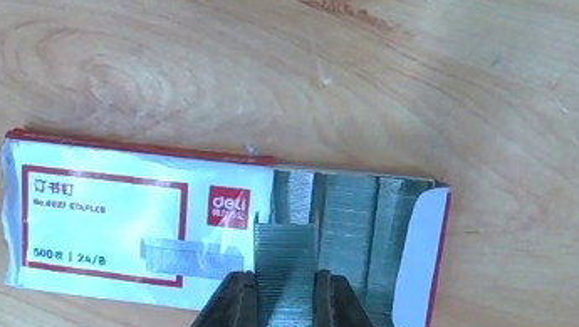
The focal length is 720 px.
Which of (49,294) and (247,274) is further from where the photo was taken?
(49,294)

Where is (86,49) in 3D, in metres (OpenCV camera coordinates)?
(-0.051, -0.029, 0.183)

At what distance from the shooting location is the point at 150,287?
0.180 metres

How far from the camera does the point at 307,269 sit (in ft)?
0.553

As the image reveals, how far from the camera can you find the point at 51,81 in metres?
0.185

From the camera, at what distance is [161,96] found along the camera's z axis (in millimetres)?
183

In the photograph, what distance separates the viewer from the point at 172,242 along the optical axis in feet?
0.579

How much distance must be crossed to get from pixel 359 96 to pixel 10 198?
9.0 cm

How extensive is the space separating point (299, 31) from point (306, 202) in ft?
0.136

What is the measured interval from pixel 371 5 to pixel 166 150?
2.42 inches

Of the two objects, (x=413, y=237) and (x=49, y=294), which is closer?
(x=413, y=237)

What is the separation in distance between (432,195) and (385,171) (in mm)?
15

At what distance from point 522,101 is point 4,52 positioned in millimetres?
130

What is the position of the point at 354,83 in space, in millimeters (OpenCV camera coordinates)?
(16, -19, 178)

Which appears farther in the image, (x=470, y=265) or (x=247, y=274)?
(x=470, y=265)

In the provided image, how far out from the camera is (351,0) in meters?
0.175

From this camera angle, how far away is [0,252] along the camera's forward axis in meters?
0.194

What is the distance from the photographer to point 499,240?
18.0 centimetres

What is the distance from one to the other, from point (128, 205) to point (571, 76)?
111mm

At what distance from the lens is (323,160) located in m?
0.181

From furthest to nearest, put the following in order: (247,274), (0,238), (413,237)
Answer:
(0,238)
(413,237)
(247,274)

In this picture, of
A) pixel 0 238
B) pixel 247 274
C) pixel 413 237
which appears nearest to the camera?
pixel 247 274

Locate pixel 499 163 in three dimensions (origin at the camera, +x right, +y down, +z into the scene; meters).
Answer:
(0.051, 0.000, 0.177)
